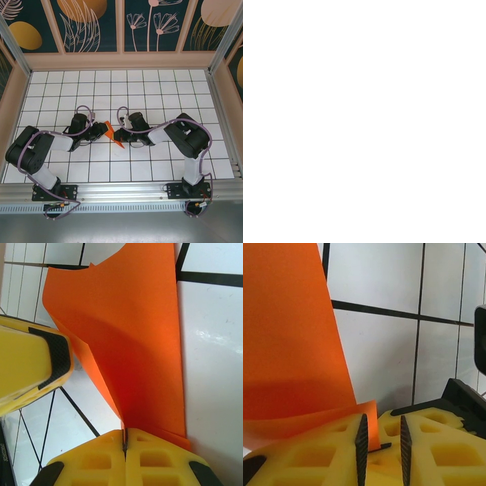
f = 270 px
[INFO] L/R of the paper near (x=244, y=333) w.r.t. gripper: left
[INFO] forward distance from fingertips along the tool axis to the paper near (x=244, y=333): 1.2cm
